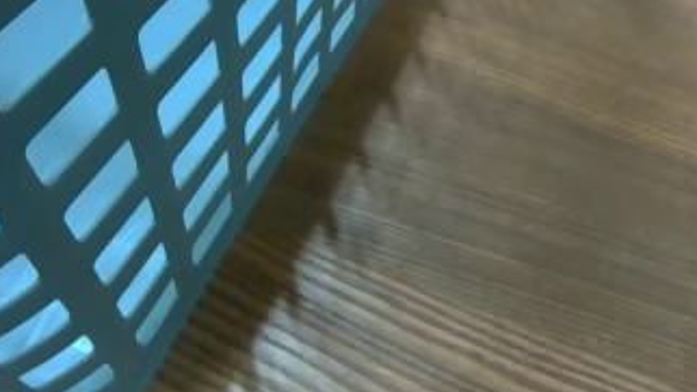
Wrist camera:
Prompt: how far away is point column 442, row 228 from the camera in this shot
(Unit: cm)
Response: Around 30.5 cm.

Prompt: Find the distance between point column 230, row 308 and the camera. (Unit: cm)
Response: Roughly 28.7 cm from the viewpoint.

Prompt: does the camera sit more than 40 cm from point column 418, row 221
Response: No.

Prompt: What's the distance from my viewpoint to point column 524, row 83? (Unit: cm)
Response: Estimated at 35.6 cm.

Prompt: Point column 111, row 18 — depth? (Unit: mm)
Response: Point column 111, row 18 sits about 146 mm away.

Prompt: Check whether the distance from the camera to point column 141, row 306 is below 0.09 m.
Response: No.

